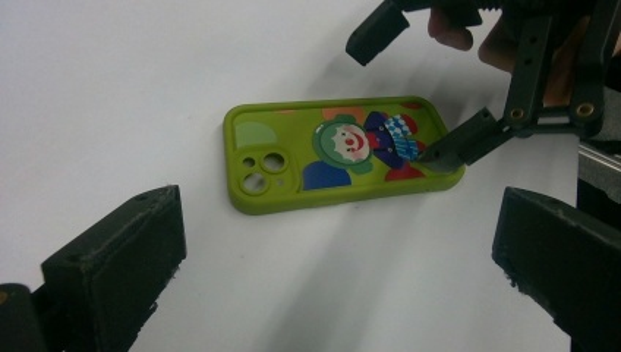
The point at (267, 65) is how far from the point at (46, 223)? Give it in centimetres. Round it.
18

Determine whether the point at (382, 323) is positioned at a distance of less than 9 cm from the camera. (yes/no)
no

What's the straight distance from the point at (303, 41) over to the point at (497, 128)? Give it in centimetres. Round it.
19

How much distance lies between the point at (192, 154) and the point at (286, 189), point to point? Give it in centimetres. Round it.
7

